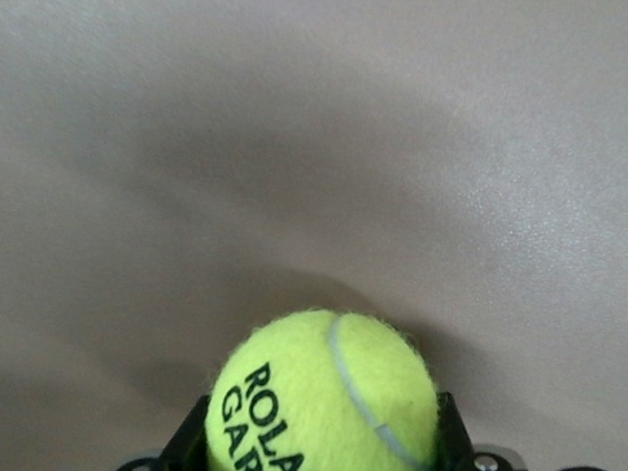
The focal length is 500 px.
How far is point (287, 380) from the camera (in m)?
0.118
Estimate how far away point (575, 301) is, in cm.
16.6
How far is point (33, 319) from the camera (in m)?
0.178
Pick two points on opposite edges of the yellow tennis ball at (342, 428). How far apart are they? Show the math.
True span ≈ 5.8 cm
Edges: (205, 428), (436, 428)
Apparent span = 436 − 205 = 231 px
